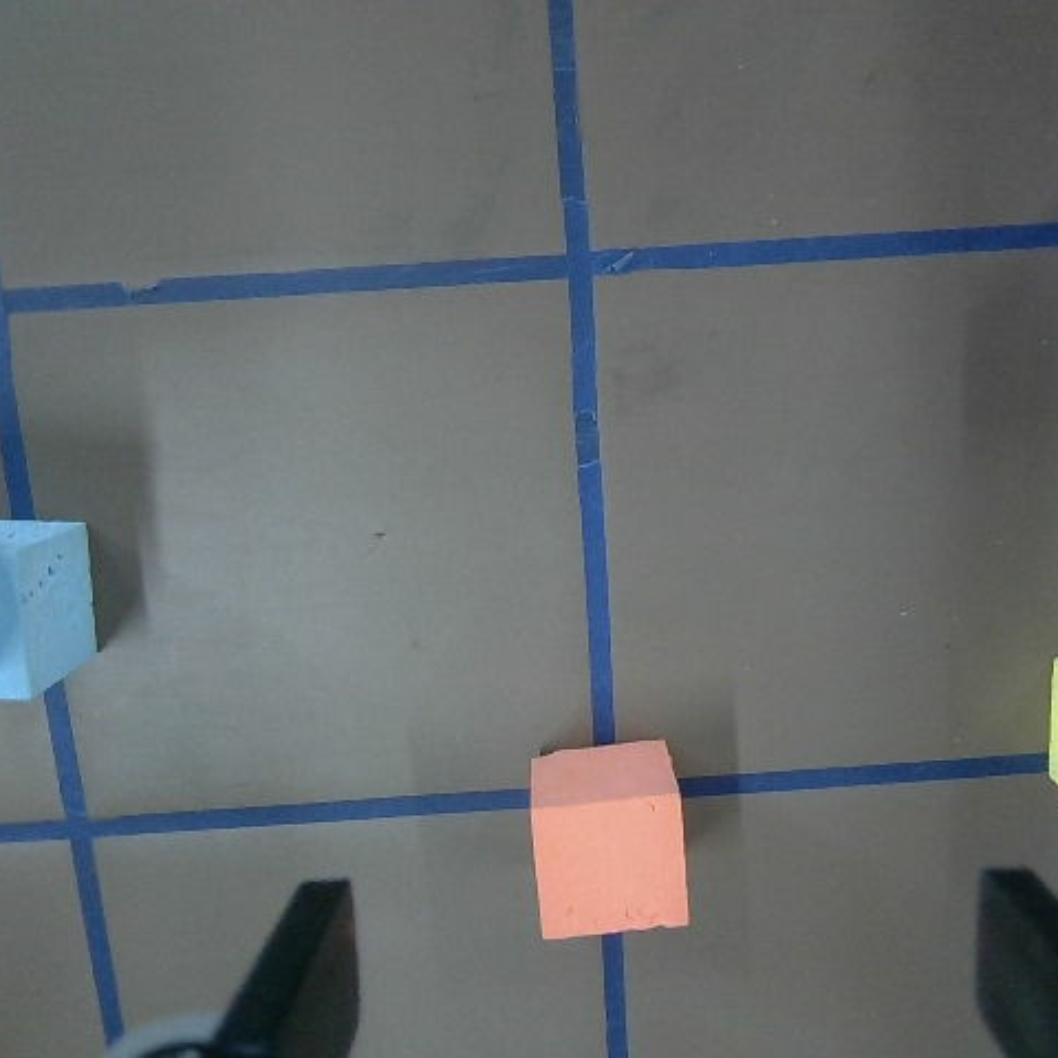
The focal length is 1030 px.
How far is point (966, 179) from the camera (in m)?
0.42
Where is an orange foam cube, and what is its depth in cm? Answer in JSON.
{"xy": [607, 805], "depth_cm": 41.0}
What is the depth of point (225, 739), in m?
0.46
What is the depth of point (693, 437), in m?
0.44
